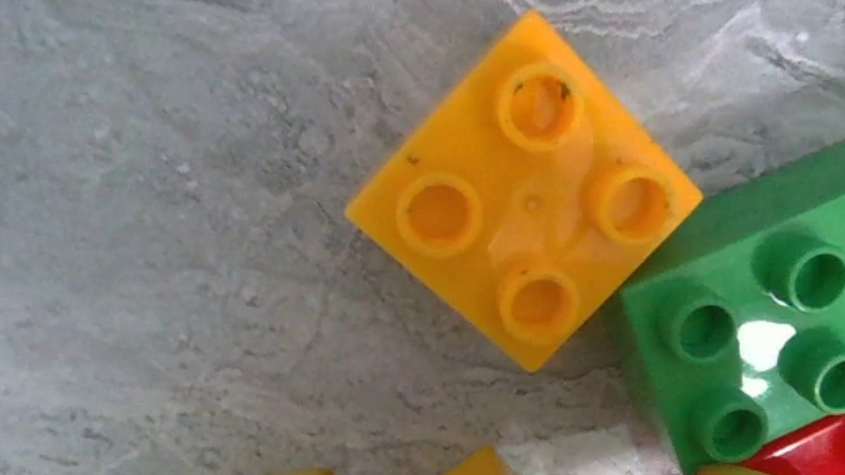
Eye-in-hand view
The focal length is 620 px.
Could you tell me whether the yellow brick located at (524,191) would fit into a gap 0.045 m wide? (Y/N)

Y.

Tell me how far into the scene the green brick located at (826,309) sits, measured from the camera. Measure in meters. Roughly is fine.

Around 0.08 m.

